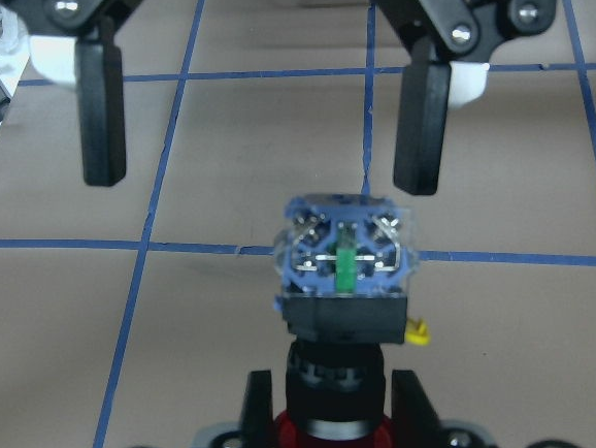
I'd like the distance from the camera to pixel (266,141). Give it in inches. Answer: 22.0in
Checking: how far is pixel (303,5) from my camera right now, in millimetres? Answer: 646mm
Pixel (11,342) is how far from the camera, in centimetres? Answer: 49.3cm
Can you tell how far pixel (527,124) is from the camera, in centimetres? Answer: 53.0cm
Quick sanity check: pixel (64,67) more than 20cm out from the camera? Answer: no
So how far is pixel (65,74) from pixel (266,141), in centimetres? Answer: 44.3cm
